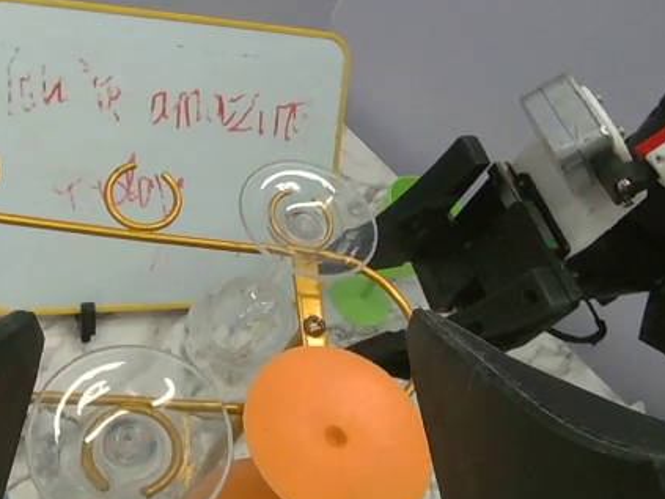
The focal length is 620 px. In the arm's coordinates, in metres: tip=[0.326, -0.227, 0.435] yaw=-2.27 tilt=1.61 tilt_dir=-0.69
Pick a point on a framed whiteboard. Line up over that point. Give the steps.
Framed whiteboard: pixel (87, 88)
Spot straight below the gripper: (162, 461)
Offset right in the picture ~ -0.080 m
Offset up in the picture ~ 0.382 m
Picture right, in the arm's axes = (cos(yaw), sin(yaw)) = (cos(-2.27), sin(-2.27)) = (-0.644, -0.765)
Picture up, in the arm's axes = (-sin(yaw), cos(yaw)) = (0.765, -0.644)
Move = offset right * picture right + offset up * picture up = -0.080 * (-0.644, -0.765) + 0.382 * (0.765, -0.644) = (0.344, -0.185) m
Goal = tip + move = (0.326, -0.227) + (0.344, -0.185) = (0.670, -0.412) m
Distance to move = sqrt(0.344**2 + (-0.185)**2) = 0.391 m
Lined up already (within 0.02 m)? 0.391 >= 0.02, so no
